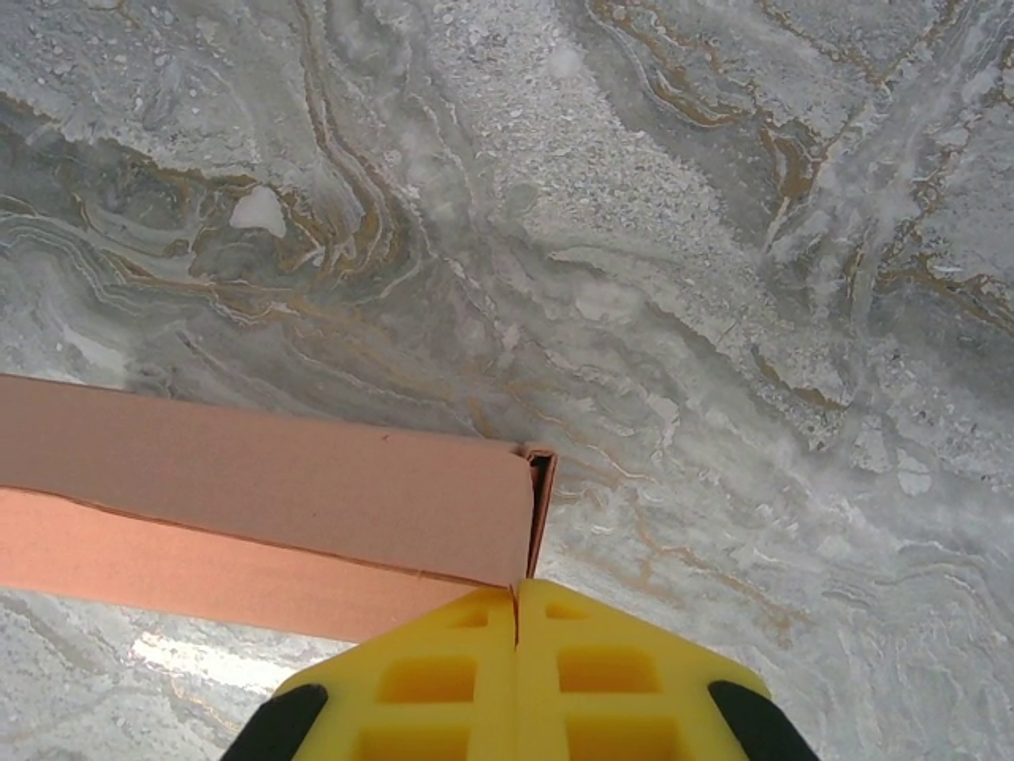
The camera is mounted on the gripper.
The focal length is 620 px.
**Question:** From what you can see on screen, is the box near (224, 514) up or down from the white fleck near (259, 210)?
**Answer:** down

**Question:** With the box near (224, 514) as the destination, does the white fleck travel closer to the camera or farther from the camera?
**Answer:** closer

